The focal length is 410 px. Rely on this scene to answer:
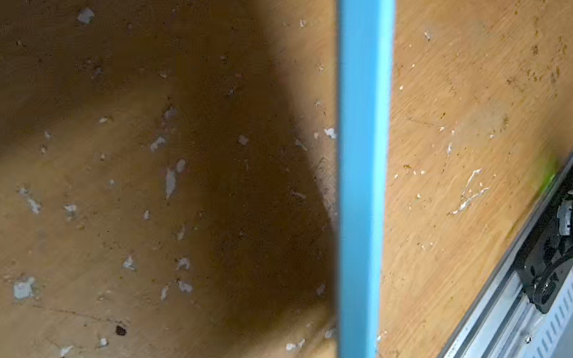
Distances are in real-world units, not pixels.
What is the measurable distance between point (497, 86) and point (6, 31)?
36.0 cm

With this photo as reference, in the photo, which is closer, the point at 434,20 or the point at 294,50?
the point at 294,50

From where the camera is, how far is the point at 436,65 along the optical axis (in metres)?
0.319

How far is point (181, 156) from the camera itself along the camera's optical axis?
0.224m

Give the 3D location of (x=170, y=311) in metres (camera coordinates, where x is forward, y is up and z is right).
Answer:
(0.224, -0.065, -0.058)

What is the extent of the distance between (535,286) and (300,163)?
28.3cm

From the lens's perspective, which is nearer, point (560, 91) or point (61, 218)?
point (61, 218)

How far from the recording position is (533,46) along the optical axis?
0.388m

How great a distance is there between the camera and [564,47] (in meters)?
0.419

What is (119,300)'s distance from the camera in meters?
0.212

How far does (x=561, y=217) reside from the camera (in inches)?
15.39

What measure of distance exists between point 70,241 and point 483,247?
31.8 cm

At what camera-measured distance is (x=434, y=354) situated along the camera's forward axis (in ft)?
1.058

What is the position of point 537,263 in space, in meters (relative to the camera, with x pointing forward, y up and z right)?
(0.376, -0.079, 0.250)

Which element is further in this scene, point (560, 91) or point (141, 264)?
point (560, 91)

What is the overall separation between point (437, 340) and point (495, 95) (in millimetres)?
212

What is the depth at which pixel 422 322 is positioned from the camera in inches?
12.46

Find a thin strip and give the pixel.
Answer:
(365,119)
